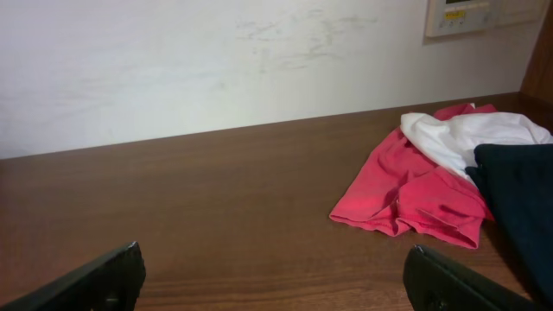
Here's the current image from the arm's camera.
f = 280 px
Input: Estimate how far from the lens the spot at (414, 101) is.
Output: 0.629 m
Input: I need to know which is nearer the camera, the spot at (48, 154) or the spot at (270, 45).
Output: the spot at (270, 45)
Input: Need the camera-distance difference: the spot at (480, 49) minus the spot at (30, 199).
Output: 0.100 m
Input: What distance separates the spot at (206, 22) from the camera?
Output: 0.530 m
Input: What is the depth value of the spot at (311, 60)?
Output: 0.573 m
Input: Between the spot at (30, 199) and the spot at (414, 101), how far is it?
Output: 0.779 m
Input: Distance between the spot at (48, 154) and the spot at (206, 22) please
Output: 0.482 m
